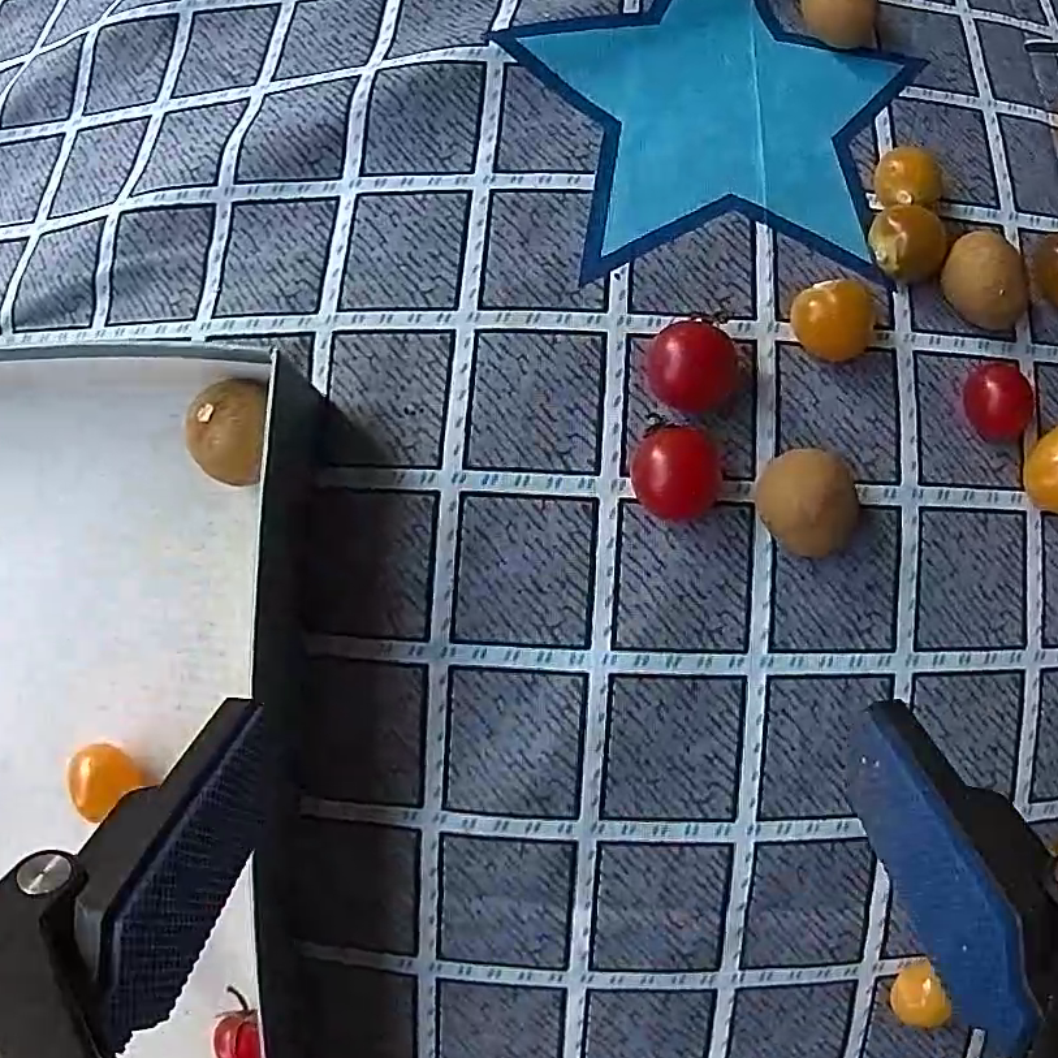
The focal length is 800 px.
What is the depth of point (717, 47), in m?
0.217
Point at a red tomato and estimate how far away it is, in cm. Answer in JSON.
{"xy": [674, 465], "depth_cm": 18.3}
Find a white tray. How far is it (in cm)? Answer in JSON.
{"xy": [9, 571], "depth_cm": 19.9}
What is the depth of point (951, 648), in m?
0.189
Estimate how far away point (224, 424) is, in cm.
18.0
